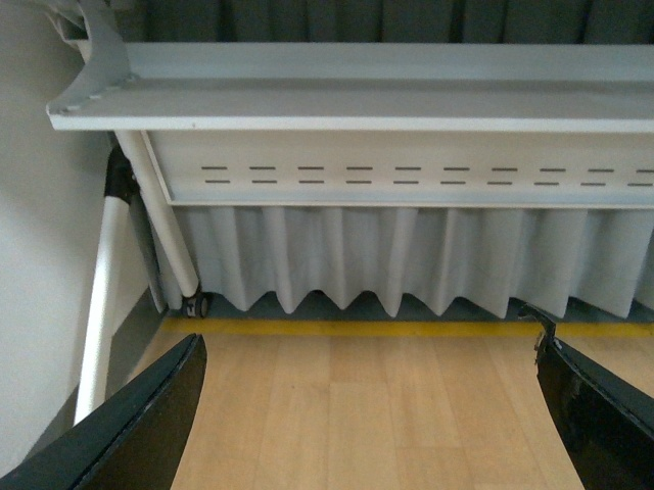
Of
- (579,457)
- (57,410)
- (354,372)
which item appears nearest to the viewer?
(579,457)

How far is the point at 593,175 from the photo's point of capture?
2.470ft

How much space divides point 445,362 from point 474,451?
0.196m

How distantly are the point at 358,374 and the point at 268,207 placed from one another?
37.7 centimetres

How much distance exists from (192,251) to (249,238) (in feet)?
0.461

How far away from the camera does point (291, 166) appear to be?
763mm

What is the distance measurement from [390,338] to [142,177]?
0.593 meters

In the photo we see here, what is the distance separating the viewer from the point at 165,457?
0.265 feet

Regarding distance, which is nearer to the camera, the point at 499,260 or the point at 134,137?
the point at 134,137

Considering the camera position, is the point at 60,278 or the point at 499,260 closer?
the point at 60,278

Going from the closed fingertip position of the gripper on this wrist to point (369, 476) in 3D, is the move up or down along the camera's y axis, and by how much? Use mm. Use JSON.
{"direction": "down", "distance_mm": 329}

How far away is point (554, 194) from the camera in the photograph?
2.546ft

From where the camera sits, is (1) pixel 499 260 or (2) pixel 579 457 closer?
(2) pixel 579 457

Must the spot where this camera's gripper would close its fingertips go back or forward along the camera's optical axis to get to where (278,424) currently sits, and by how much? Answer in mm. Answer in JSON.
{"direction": "forward", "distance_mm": 610}

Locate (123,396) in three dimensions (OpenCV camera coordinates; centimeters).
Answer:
(-3.8, 2.7, 7.5)

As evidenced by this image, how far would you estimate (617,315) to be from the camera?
2.890ft

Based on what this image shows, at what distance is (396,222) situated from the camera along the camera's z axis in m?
0.830

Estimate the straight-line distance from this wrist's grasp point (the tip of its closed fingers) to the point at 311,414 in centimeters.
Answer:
68.5

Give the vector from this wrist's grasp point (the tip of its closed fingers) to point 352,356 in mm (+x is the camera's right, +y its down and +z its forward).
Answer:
(44, 199, 747)

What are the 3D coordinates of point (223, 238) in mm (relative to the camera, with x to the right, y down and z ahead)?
(-216, -26, 854)

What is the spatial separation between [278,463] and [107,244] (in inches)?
17.54

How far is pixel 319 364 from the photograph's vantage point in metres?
0.829

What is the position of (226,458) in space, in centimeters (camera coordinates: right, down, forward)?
(-16.1, 33.5, 65.2)

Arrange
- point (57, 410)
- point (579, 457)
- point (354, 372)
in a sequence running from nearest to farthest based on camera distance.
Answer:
1. point (579, 457)
2. point (57, 410)
3. point (354, 372)

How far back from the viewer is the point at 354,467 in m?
0.645

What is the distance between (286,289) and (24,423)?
50.5cm

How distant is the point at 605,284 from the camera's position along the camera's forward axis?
2.920 ft
